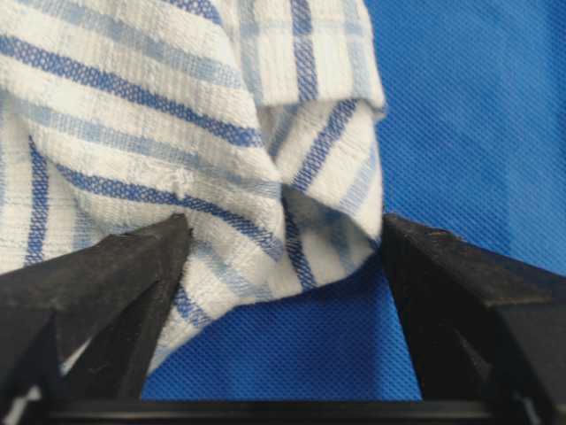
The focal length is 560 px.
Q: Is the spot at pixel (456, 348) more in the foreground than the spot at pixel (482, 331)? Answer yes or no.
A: no
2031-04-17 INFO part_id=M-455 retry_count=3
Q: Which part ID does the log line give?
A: The part ID is M-455.
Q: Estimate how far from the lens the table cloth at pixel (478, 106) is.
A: roughly 6.4in
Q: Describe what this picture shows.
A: A close-up view shows a white cloth with blue stripes, bunched in folds on a blue textured surface, with the black fingers of a gripper at the lower left and right.
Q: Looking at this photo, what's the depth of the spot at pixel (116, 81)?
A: roughly 5.5in
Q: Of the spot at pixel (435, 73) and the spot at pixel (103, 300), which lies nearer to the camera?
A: the spot at pixel (103, 300)
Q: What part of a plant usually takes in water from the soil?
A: The roots
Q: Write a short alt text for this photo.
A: A striped cloth lies bunched up on a blue woven surface between two dark gripper fingers.
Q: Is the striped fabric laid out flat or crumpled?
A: It is crumpled, with several folds and creases.
